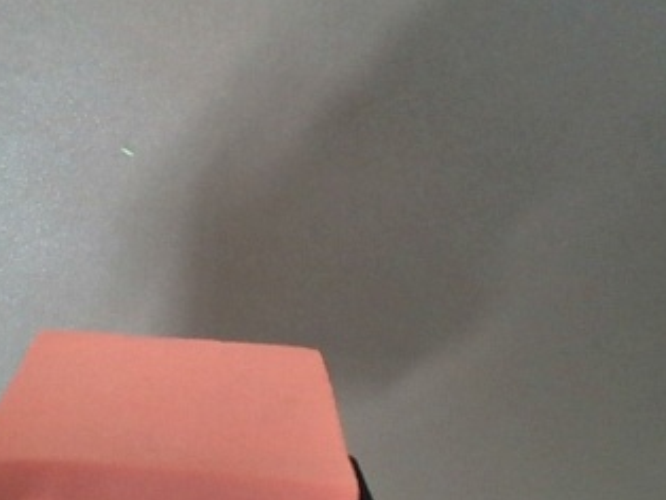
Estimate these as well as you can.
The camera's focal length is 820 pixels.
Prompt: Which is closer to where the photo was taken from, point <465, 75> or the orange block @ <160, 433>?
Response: the orange block @ <160, 433>

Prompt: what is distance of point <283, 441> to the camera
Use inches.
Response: 5.2 in

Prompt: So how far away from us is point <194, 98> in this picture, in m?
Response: 0.235 m

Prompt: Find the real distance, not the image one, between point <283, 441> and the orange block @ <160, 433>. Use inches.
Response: 0.8 in

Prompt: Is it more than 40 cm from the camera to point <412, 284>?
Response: no

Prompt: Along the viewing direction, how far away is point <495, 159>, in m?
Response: 0.250 m

